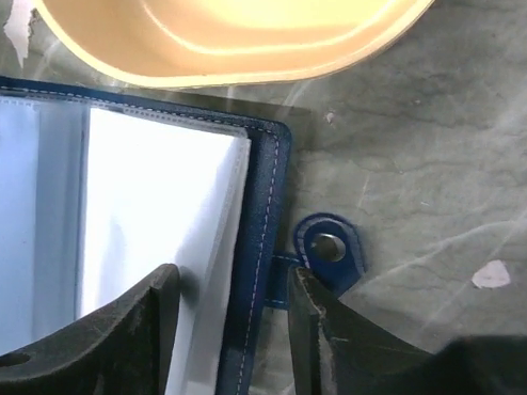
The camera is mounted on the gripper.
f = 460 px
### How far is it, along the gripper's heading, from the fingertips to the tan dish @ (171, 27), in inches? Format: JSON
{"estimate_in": 2.3}

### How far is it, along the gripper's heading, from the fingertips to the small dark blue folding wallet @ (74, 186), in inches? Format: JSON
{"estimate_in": 1.1}

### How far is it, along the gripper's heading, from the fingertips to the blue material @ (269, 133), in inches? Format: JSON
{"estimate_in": 1.3}

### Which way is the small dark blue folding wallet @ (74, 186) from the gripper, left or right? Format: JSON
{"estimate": "left"}

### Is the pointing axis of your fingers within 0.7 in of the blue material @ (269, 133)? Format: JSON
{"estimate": false}

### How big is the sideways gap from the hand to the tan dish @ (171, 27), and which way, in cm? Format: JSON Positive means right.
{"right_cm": -2.0}

